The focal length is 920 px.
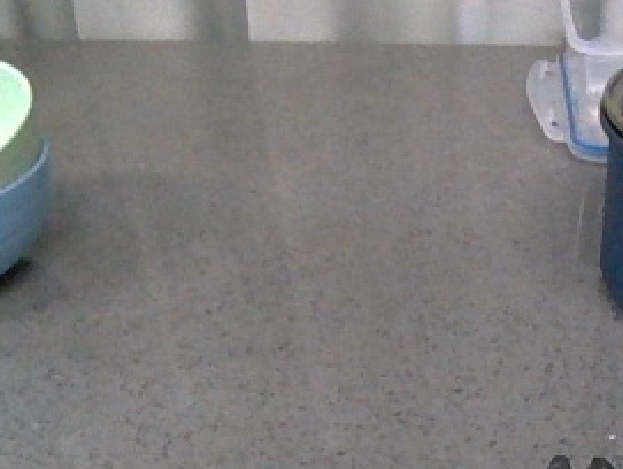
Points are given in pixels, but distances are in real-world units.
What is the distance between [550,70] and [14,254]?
400 millimetres

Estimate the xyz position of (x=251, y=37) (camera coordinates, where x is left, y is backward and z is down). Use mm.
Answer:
(47, -806, -166)

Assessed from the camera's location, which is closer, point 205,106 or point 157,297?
point 157,297

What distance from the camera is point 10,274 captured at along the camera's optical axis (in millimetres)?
475

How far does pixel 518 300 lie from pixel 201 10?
0.50 meters

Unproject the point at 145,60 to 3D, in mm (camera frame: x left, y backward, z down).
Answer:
(128, -770, -138)

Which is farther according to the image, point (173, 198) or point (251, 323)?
point (173, 198)

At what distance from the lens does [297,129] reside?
615 mm

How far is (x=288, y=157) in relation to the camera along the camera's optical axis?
0.58 metres

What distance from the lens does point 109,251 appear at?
19.14 inches

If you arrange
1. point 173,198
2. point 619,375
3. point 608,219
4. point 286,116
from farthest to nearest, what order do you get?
point 286,116 → point 173,198 → point 608,219 → point 619,375

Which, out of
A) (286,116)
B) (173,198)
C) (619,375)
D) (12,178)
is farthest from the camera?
(286,116)

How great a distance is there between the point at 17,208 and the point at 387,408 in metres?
0.19

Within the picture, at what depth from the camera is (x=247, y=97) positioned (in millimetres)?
680

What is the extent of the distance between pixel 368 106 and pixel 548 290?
26.5 centimetres

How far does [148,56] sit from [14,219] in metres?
0.37

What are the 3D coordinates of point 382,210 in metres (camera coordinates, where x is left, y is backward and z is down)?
(-0.040, -0.503, -0.013)

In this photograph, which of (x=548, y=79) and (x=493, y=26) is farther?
(x=493, y=26)

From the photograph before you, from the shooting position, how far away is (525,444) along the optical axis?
0.33 m

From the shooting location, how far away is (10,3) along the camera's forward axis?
2.805ft

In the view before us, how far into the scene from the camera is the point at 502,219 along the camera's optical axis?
482 millimetres

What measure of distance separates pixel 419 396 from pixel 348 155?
0.25 metres

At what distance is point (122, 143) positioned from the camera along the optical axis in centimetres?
61.7
